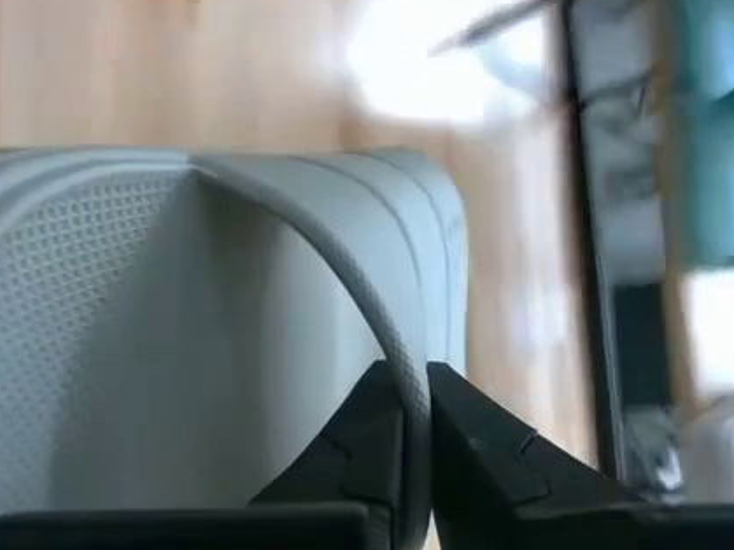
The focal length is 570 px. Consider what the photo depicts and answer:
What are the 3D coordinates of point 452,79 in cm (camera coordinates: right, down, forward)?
(6.7, -15.1, 44.4)

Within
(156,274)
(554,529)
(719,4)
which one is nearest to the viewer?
(554,529)

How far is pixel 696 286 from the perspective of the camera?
1.142 feet

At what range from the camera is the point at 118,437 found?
11.0 centimetres

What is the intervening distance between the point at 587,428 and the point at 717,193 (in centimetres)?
31.9

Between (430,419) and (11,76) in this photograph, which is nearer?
(430,419)

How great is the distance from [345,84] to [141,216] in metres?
0.270

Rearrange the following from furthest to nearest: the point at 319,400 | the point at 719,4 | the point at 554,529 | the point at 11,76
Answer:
1. the point at 719,4
2. the point at 11,76
3. the point at 319,400
4. the point at 554,529

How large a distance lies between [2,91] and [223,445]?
169 millimetres

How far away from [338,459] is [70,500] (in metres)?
0.062

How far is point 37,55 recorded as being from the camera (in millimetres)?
222

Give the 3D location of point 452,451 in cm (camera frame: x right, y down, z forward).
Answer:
(1.2, 2.4, 7.7)

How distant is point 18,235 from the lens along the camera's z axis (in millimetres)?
89

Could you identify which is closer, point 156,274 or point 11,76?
point 156,274

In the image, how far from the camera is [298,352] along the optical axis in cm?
14.5

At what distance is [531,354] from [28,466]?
44.4 cm

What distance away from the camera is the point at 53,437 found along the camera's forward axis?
9.7cm

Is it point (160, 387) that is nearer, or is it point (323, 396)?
point (160, 387)

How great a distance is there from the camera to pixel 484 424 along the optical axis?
7.7 centimetres

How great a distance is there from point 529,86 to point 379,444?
0.537 meters

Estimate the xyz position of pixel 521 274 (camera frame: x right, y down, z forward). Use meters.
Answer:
(0.133, 0.000, 0.491)

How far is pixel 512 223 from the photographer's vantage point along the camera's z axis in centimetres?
48.8

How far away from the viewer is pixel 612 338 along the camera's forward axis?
58.7 centimetres
